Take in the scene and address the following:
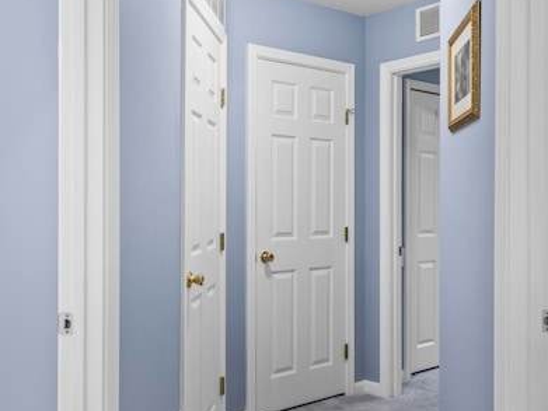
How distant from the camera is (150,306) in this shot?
194 centimetres

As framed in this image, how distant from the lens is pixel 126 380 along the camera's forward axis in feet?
5.71

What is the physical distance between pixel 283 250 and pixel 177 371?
4.60 feet

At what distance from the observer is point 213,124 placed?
115 inches

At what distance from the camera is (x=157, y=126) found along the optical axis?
6.58 ft

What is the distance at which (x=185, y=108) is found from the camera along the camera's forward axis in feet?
7.68

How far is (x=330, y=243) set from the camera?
3.71 meters

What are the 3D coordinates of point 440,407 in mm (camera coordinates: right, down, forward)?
(745, 903, 2588)

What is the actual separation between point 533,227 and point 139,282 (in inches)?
46.3

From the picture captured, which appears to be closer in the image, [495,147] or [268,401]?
[495,147]

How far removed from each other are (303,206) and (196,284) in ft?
4.12

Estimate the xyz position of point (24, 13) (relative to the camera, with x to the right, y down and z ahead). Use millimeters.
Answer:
(-743, -571, 1674)

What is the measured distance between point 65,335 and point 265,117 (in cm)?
208

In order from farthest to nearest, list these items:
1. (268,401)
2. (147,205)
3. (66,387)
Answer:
(268,401) → (147,205) → (66,387)

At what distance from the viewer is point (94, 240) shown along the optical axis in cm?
155

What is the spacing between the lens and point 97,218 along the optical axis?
155 centimetres

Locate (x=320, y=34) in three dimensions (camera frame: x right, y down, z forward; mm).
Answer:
(295, -1096, 3659)

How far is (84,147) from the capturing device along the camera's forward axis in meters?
1.55

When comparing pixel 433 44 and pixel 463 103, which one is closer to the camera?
pixel 463 103

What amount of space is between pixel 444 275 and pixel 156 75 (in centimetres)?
149

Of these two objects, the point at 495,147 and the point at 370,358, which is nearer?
the point at 495,147

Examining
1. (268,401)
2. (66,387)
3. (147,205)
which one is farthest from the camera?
(268,401)

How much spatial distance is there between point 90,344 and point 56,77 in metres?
0.79
